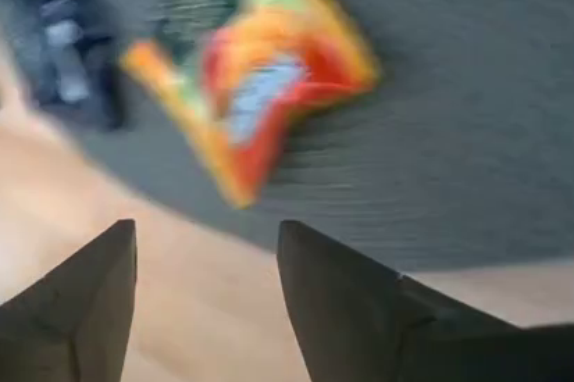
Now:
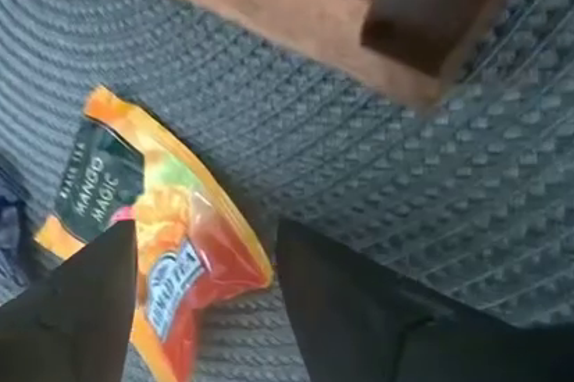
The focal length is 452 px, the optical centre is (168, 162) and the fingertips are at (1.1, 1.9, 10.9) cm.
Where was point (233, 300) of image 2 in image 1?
[331, 110]
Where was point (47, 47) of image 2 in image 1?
out of view
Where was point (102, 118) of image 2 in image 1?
out of view
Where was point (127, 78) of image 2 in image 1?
out of view
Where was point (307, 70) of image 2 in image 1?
out of view
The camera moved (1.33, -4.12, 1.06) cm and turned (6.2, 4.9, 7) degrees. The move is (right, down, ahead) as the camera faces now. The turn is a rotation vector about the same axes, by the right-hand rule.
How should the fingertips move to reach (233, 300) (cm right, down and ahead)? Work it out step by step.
Same point in image 1: (331, 110)
Lens distortion: small
With the camera's turn undone = (331, 110) rotated by (-6.2, -4.9, -7) degrees = (283, 143)
Disparity in y = 143 - 300 = -157 px
Pixels from centre = 143 - 162 = -19 px
Depth = (focal length · move down - pixels from centre · move ahead) / disparity = (452 · (-4.12) - (-19) · 1.06) / (-157) = (-1862.24 - (-20.14)) / (-157) = -1842.1 / (-157) = 11.7 cm
Right of the camera = (x - centre x) · depth / focal length = (233 - 168) · 11.7 / 452 = 1.7 cm
Down from the camera = (y - centre y) · depth / focal length = (300 - 162) · 11.7 / 452 = 3.6 cm
From the fingertips = (right, down, depth) - fingertips = (1.7, 3.6, 11.7) - (1.1, 1.9, 10.9) = (0.6, 1.7, 0.8) cm
Is that point where the fingertips would close? no
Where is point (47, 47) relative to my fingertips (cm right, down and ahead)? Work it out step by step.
Same point in image 1: out of view, so can't triangulate
Estimated depth ≈ 14.9 cm
Right of the camera = (x - centre x) · depth / focal length = (47 - 168) · 14.9 / 452 = -4.0 cm
Down from the camera = (y - centre y) · depth / focal length = (47 - 162) · 14.9 / 452 = -3.8 cm
From the fingertips = (right, down, depth) - fingertips = (-4.0, -3.8, 14.9) - (1.1, 1.9, 10.9) = (-5.1, -5.7, 4.0) cm
Is that point where the fingertips would close? no
